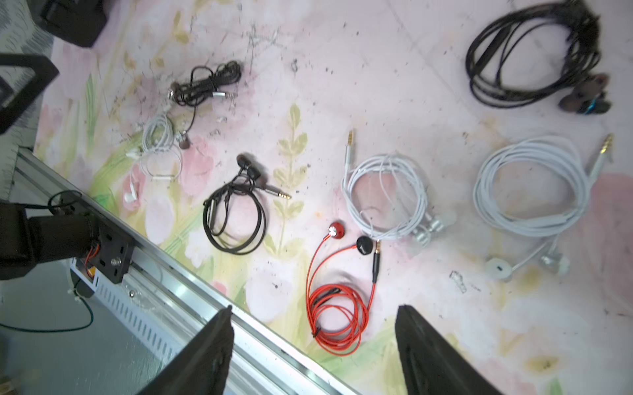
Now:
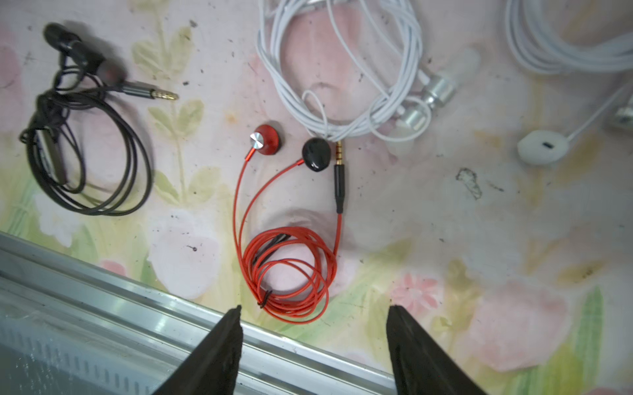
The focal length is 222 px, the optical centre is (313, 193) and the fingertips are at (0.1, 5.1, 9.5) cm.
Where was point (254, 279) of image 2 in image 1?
[313, 315]
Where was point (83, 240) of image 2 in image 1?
[208, 265]
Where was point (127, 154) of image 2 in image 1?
[257, 222]
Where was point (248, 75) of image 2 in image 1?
[332, 195]
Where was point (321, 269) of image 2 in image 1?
[358, 318]
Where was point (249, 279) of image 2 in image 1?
[309, 315]
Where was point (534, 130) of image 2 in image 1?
[495, 257]
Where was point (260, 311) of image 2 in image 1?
[311, 340]
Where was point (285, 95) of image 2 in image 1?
[351, 209]
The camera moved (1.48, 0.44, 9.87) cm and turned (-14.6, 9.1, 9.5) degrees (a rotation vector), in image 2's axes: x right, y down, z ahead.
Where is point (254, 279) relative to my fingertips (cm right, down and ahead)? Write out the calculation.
In image 1: (313, 315)
Lens distortion: small
Corrected for the turn = (313, 315) rotated by (14.6, -9.1, -9.5) degrees = (293, 251)
Disparity in x = 293 − 254 = 39 px
Pixels from centre = 293 − 313 = -20 px
Depth = (focal length × move right − pixels from centre × move ahead) / disparity = (222 × 1.48 − (-20) × 9.87) / 39 = (328.56 − (-197.4)) / 39 = 525.96 / 39 = 13.5 cm
Right of the camera ≈ -3.6 cm
Down from the camera ≈ 4.9 cm
From the fingertips = (right, down, depth) − fingertips = (-3.6, 4.9, 13.5) − (0.1, 5.1, 9.5) = (-3.7, -0.2, 4.0) cm
Between the fingers? no
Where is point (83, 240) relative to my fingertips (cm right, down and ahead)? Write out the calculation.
In image 1: (208, 265)
Lens distortion: small
Corrected for the turn = (208, 265) rotated by (14.6, -9.1, -9.5) degrees = (179, 229)
Disparity in x = 179 − 83 = 96 px
Pixels from centre = 179 − 313 = -134 px
Depth = (focal length × move right − pixels from centre × move ahead) / disparity = (222 × 1.48 − (-134) × 9.87) / 96 = (328.56 − (-1322.58)) / 96 = 1651.14 / 96 = 17.2 cm
Right of the camera ≈ -17.9 cm
Down from the camera ≈ 3.5 cm
From the fingertips = (right, down, depth) − fingertips = (-17.9, 3.5, 17.2) − (0.1, 5.1, 9.5) = (-18.0, -1.6, 7.7) cm
Between the fingers? no
